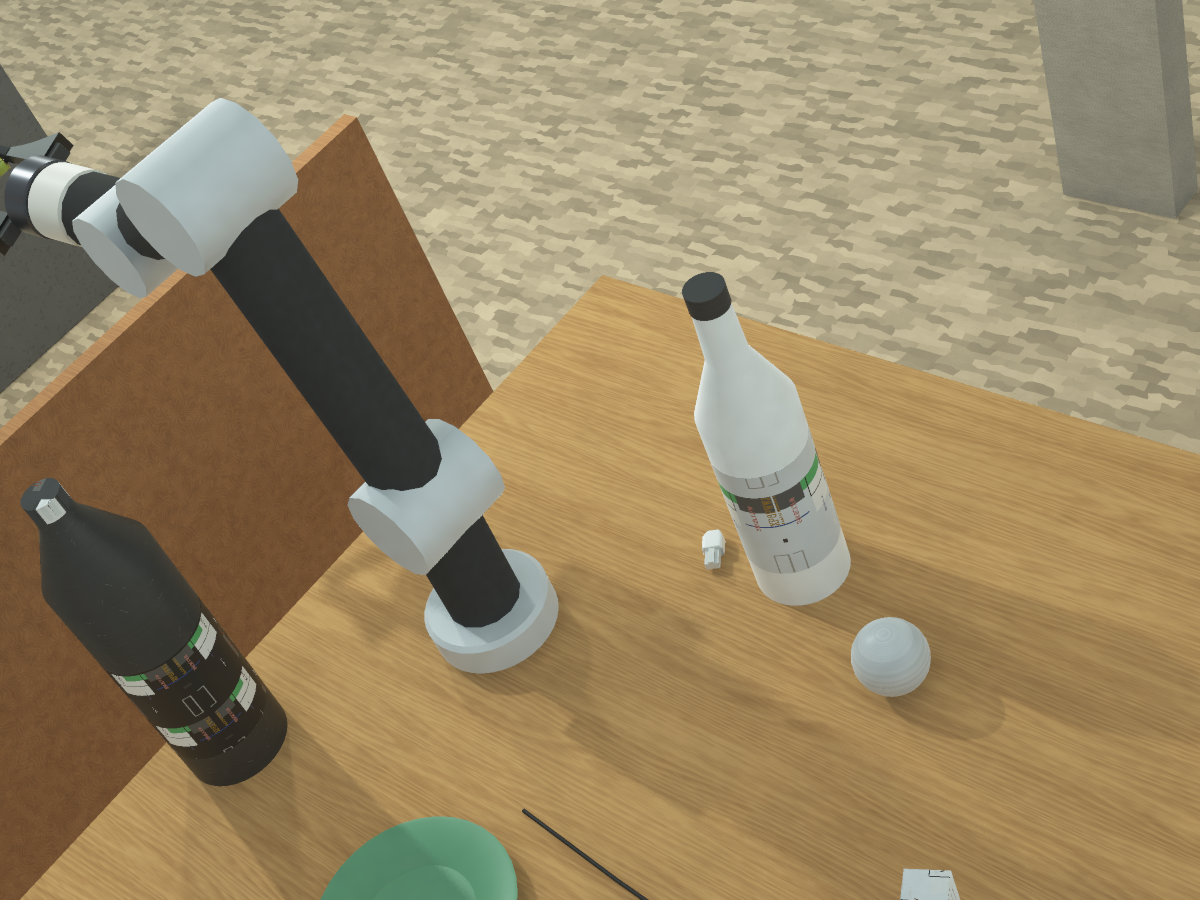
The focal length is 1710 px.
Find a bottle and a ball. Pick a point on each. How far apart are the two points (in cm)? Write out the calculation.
Bottle: pixel (154, 637), depth ≈ 125.3 cm
Ball: pixel (890, 656), depth ≈ 120.0 cm
Offset across the image ≈ 53.1 cm
Depth offset = 125.3 - 120.0 = 5.3 cm
Total distance = √(offset across the image² + depth offset²) = √(53.1² + 5.3²) = 53.4 cm
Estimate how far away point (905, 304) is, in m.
2.498
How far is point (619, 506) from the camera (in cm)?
145.4
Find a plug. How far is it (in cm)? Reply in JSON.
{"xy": [713, 548], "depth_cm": 137.2}
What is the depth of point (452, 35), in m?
3.443
